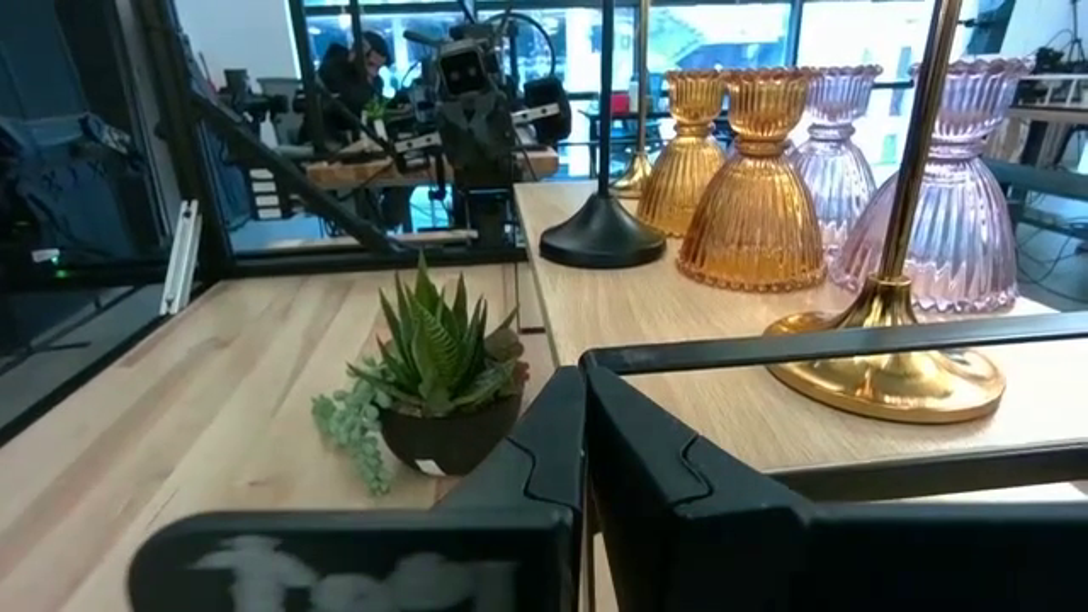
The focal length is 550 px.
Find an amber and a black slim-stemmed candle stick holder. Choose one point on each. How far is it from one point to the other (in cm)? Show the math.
Amber: at (750, 252), depth ≈ 24.0 cm
Black slim-stemmed candle stick holder: at (602, 238), depth ≈ 28.1 cm
Offset across the image ≈ 6.1 cm
Depth offset = 28.1 - 24.0 = 4.1 cm
Straight-line distance = sqrt(offset across the image^2 + depth offset^2) = sqrt(6.1^2 + 4.1^2) = 7.3 cm
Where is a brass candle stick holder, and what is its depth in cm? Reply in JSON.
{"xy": [923, 385], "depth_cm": 15.1}
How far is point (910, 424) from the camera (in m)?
0.147
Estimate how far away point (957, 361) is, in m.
0.159
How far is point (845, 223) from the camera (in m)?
0.272
